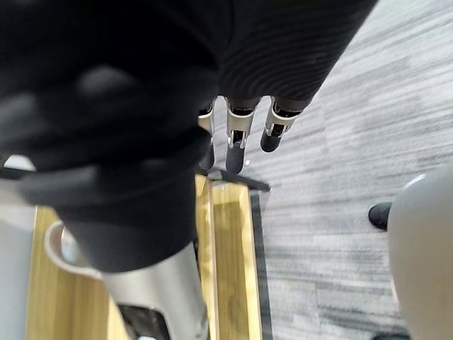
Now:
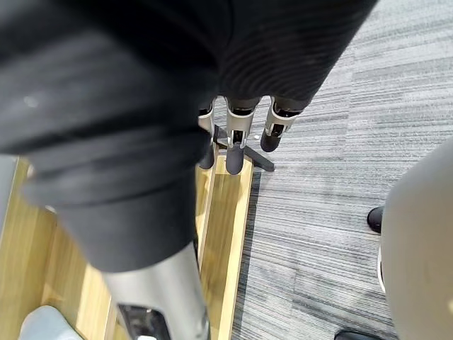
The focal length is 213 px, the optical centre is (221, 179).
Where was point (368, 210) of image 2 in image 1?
[367, 210]
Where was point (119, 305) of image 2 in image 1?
on the gripper
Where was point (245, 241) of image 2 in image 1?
[258, 264]
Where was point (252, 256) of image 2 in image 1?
[268, 278]
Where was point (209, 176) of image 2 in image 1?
[208, 209]
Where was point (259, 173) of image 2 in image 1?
[256, 195]
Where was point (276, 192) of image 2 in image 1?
[277, 209]
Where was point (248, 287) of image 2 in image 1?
[272, 310]
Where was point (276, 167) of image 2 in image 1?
[271, 186]
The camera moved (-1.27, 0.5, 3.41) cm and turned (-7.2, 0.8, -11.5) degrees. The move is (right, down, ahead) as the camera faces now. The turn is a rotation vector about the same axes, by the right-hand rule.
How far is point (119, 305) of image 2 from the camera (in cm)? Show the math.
Match in image 1: it moves with the camera, so can't triangulate
Depth by eye ≈ 5.7 cm
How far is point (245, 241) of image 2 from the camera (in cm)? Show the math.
Match in image 1: (258, 264)
Lens distortion: small
Corrected for the turn = (258, 264) rotated by (7.2, -0.8, 11.5) degrees = (239, 239)
Shift in x = 239 - 245 = -6 px, too small to triangulate
Depth by eye ≈ 67.2 cm
